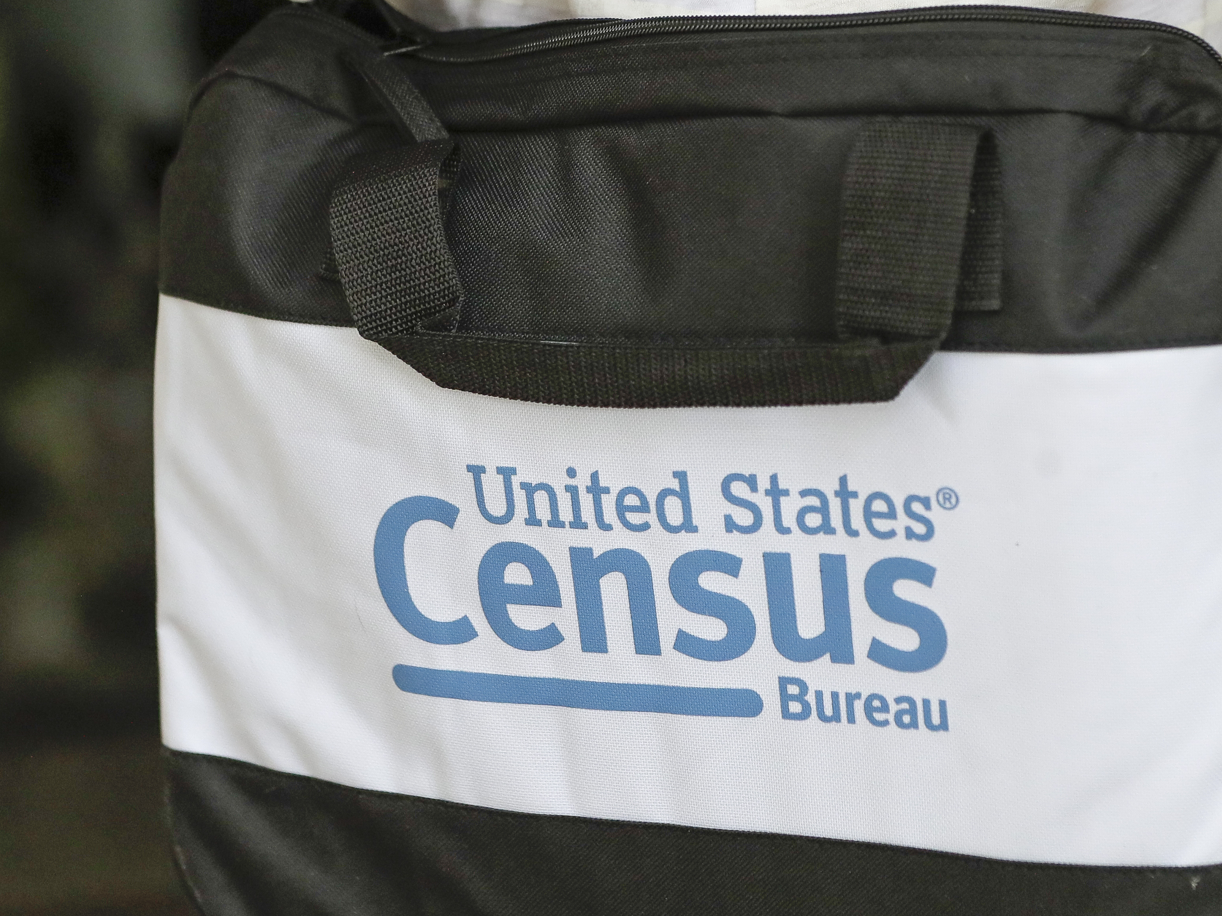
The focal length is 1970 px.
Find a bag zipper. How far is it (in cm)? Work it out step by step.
Pixel: (758, 19)
Edge pixels: (391, 46), (1213, 46)
Size in pixels = 1213 - 391 = 822 px
True size ~ 28.6 cm
Depth = focal length * true size / size in pixels = 1970 * 28.6 / 822 = 68.5 cm
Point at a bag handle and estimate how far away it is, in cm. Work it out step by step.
Pixel: (877, 276)
Edge pixels: (341, 276), (997, 276)
Size in pixels = 997 - 341 = 656 px
True size ~ 21.7 cm
Depth = focal length * true size / size in pixels = 1970 * 21.7 / 656 = 65.2 cm
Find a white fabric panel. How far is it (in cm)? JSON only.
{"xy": [1017, 590], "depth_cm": 63.8}
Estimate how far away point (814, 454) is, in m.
0.66
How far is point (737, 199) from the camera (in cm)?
66.4
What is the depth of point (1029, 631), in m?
0.64
